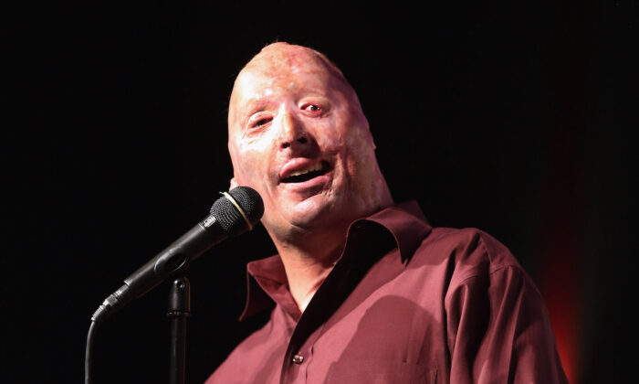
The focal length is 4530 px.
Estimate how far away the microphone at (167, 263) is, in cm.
475.7
